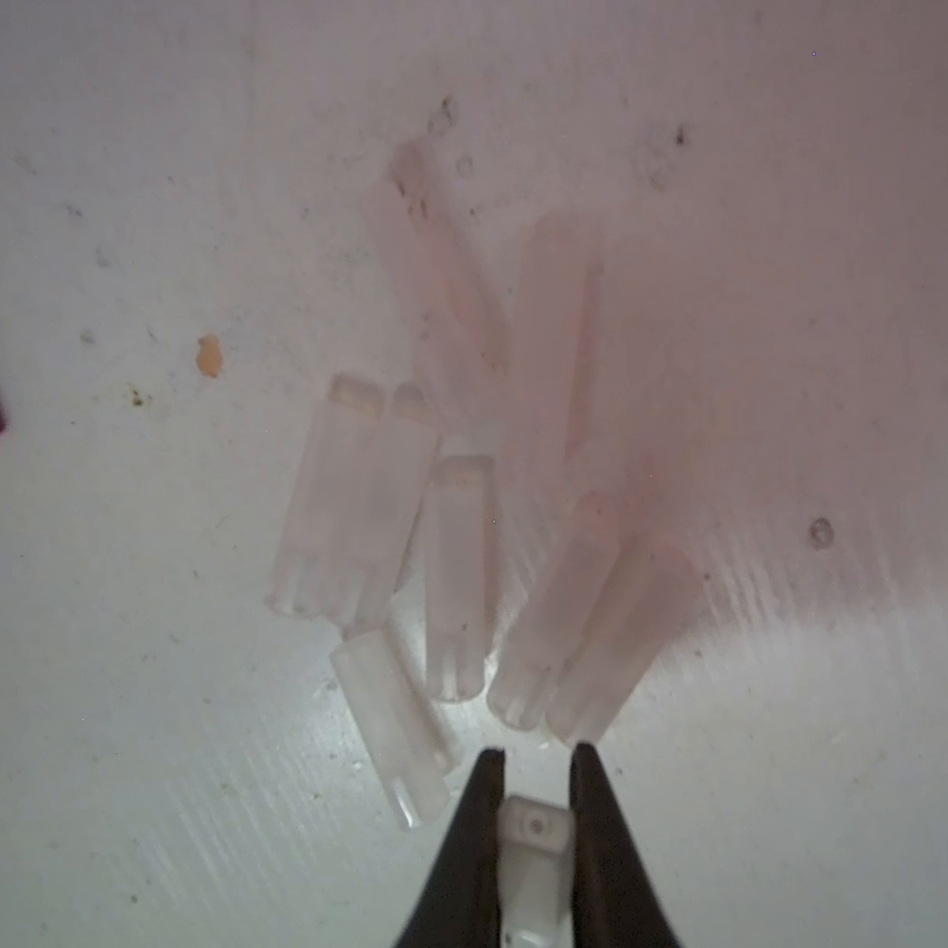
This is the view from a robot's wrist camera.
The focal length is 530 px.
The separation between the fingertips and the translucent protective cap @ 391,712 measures 4.9 cm.
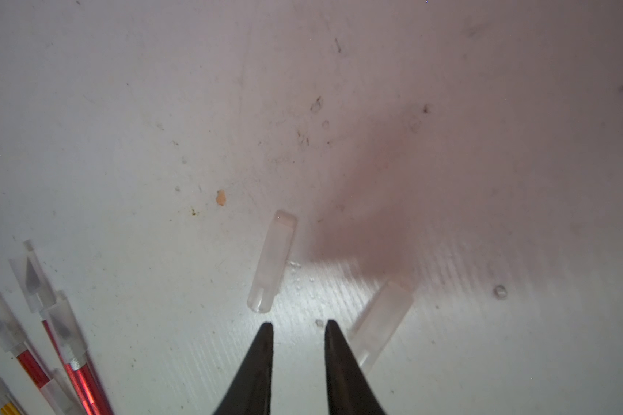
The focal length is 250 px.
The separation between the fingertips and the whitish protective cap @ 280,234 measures 4.3 cm.
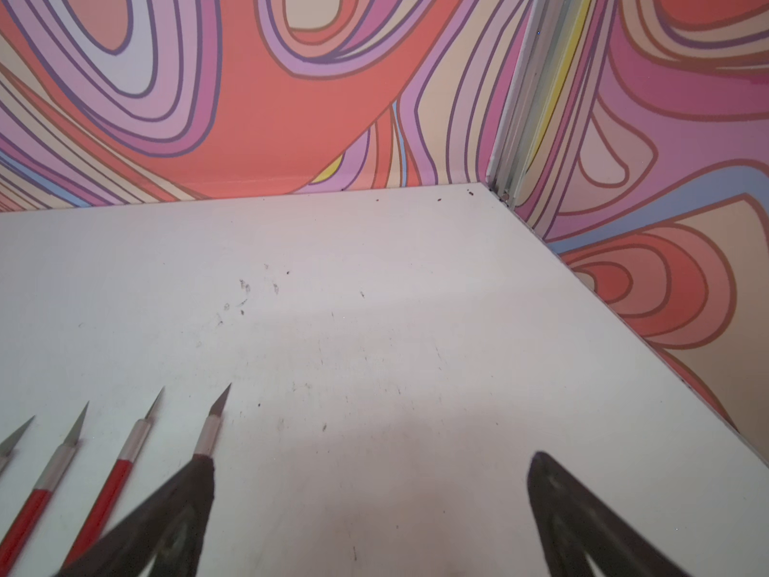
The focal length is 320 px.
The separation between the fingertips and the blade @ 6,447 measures 22.1 cm.
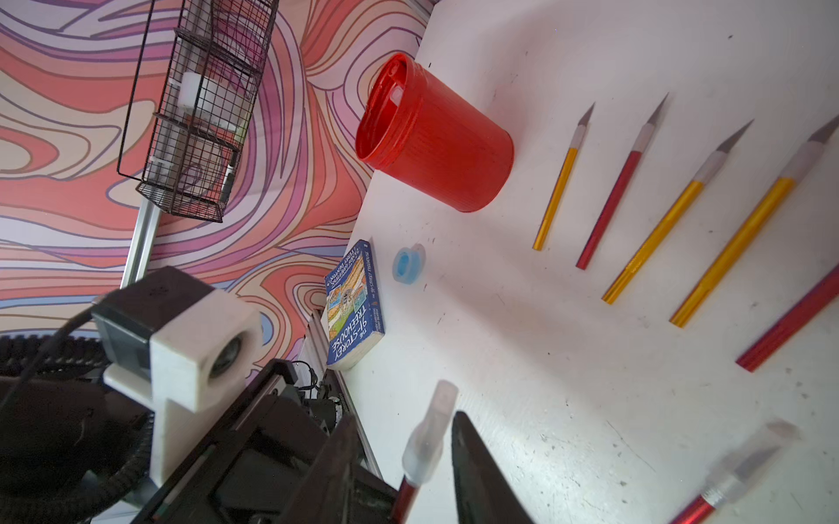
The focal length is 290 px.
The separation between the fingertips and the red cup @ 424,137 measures 24.6 cm.
